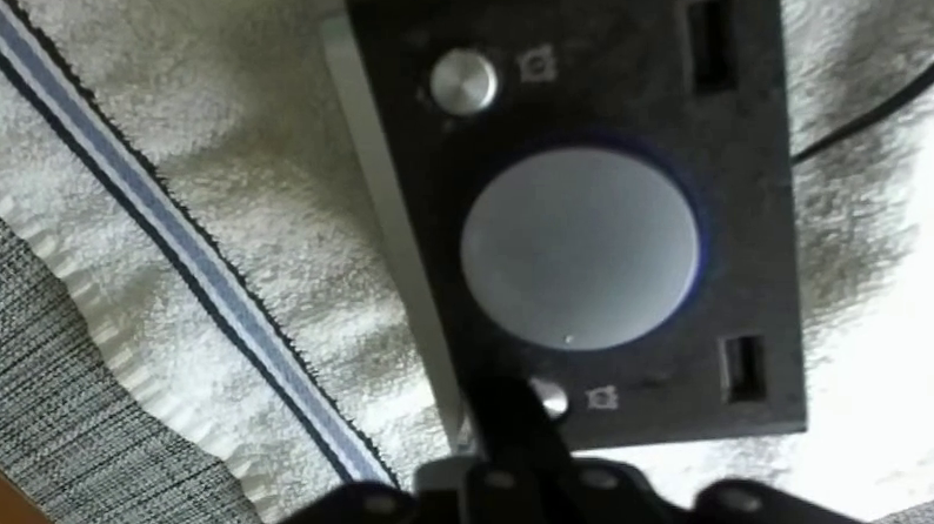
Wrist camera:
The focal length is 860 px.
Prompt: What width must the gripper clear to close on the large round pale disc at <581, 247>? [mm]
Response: 39 millimetres

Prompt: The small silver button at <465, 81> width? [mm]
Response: 11 millimetres

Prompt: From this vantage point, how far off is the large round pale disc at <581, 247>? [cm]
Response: 14.3 centimetres

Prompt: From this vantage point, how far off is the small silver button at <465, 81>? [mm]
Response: 135 millimetres

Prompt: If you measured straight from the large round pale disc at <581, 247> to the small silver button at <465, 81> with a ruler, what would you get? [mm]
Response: 33 millimetres

